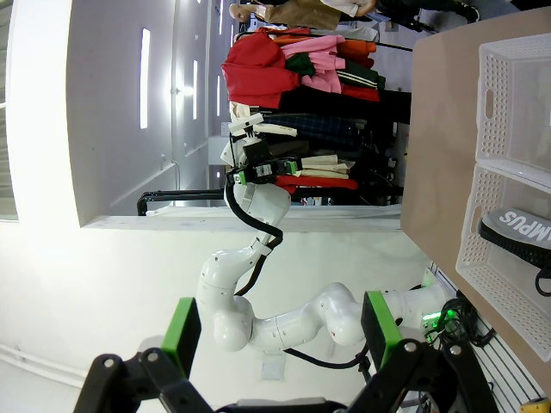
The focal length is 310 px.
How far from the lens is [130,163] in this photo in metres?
2.72

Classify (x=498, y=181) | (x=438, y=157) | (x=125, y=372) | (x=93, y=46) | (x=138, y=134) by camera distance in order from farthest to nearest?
(x=138, y=134), (x=93, y=46), (x=438, y=157), (x=498, y=181), (x=125, y=372)

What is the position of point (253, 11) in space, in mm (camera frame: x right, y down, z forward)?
(-273, -2127, 2815)

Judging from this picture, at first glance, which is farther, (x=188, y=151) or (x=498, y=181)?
(x=188, y=151)

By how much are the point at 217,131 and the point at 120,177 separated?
4028mm

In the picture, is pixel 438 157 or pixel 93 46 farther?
pixel 93 46

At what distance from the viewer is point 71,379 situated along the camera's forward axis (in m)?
2.10

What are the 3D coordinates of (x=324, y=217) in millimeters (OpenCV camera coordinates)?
(296, 28, 2054)

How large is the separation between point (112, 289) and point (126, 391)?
215.4 centimetres

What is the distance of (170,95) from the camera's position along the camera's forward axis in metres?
3.79

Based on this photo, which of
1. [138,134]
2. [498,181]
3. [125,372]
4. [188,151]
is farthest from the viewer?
[188,151]

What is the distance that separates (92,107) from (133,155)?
893 mm

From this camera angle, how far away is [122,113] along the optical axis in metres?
2.48

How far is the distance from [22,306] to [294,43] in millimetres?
2849

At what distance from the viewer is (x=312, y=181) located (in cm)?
198.4

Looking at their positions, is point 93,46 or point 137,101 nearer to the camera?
point 93,46

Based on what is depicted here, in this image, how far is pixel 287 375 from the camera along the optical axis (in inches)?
75.95

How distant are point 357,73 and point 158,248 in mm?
1591

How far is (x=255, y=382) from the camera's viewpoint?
6.311 feet

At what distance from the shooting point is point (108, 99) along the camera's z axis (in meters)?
2.18

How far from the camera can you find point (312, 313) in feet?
2.92

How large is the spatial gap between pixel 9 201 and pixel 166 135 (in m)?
2.19

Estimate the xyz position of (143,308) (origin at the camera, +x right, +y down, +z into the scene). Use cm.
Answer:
(-92.7, 65.0, 192.4)
